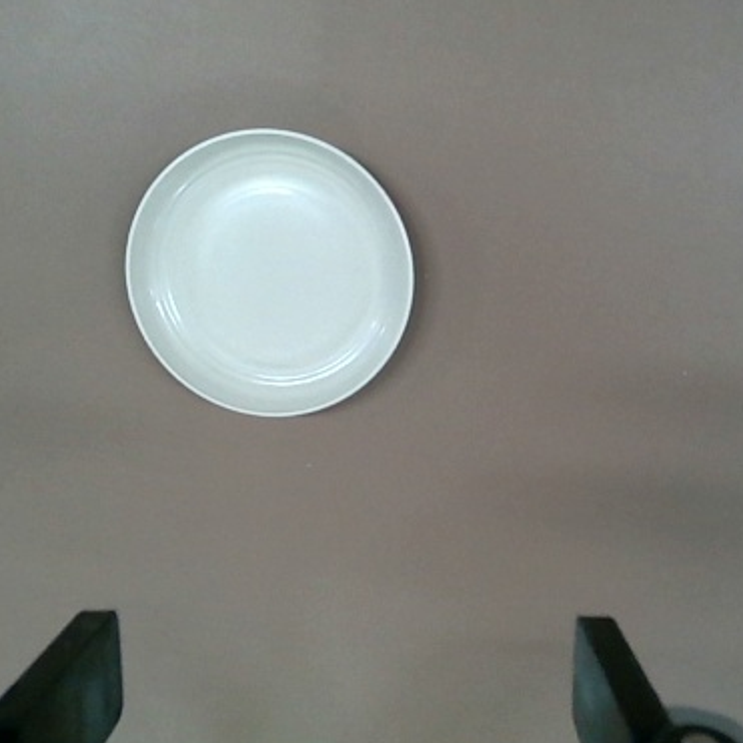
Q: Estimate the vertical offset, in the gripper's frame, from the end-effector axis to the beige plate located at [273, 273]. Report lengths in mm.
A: 70 mm up
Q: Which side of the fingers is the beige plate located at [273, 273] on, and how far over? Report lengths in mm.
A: 79 mm to the left
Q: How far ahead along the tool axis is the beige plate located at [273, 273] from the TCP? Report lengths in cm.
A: 39.7 cm
